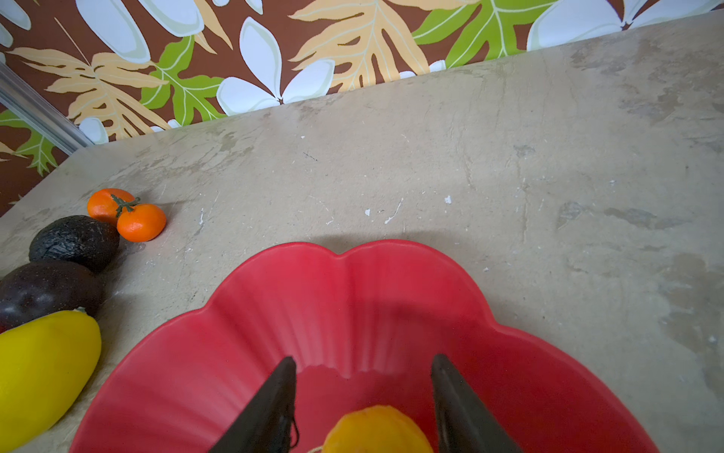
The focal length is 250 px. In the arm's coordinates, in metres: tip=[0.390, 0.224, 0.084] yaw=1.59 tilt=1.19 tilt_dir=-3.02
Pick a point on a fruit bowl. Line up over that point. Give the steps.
Fruit bowl: pixel (352, 298)
Spot straight below the gripper: (388, 401)
Error right in the image ≈ -0.014 m
Error up in the image ≈ 0.047 m
Image right, in the arm's axes = (cos(yaw), sin(yaw)) = (cos(1.59), sin(1.59)) = (-0.019, 1.000)
Image up, in the arm's axes = (-sin(yaw), cos(yaw)) = (-1.000, -0.019)
Move = error right × image right + error up × image up = -0.014 × (-0.019, 1.000) + 0.047 × (-1.000, -0.019) = (-0.047, -0.015) m
Target = tip + move = (0.390, 0.224) + (-0.047, -0.015) = (0.343, 0.209) m
Distance to move = √((-0.047)² + (-0.015)²) = 0.049 m
Lined up before the move (within 0.02 m)? 0.049 ≥ 0.02, so no
